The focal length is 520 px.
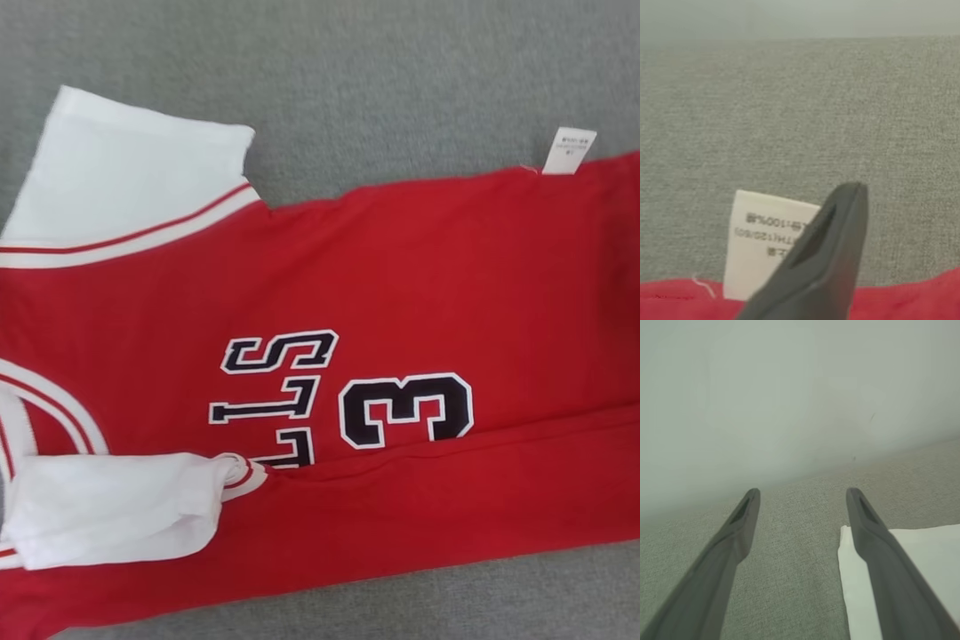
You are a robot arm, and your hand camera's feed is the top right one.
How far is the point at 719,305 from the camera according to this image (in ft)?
0.547

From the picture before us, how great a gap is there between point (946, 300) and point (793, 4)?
35.4cm

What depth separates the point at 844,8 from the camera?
44.2cm

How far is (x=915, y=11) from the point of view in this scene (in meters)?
0.424

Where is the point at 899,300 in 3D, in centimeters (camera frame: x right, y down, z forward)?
(2.9, 4.3, 15.6)

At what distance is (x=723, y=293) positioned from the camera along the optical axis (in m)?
0.168

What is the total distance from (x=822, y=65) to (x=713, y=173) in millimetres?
90

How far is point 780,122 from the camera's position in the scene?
9.83 inches

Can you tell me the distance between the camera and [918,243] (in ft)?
0.576

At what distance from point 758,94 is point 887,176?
0.094m

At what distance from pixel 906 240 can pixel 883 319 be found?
34 mm

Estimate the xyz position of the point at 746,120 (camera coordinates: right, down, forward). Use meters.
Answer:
(-0.022, -0.018, 0.257)

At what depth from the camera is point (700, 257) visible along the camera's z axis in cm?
19.7

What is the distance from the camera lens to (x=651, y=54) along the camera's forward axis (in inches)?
13.26

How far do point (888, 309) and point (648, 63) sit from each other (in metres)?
0.220

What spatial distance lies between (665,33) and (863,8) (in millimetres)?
175

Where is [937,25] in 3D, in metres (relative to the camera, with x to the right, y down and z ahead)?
(0.109, -0.114, 0.425)

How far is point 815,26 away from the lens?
0.461 meters
